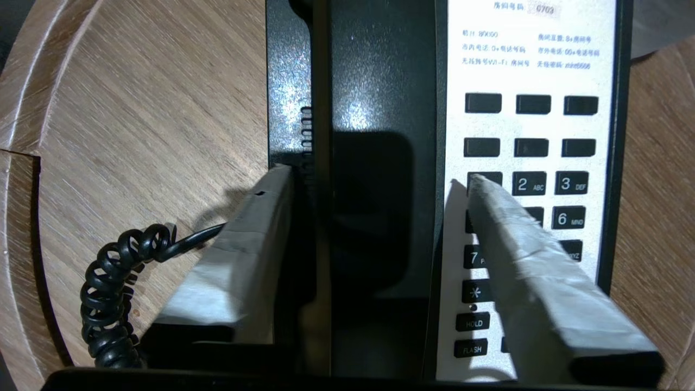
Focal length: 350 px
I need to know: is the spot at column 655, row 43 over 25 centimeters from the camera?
nope
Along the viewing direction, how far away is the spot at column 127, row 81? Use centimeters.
Depth: 16.7 centimeters.
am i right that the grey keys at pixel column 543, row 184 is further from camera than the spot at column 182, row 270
nope
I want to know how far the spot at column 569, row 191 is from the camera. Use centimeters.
That's 14.1 centimeters.
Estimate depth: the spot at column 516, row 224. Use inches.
4.1 inches from the camera.
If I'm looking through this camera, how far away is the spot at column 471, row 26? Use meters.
Approximately 0.125 meters.
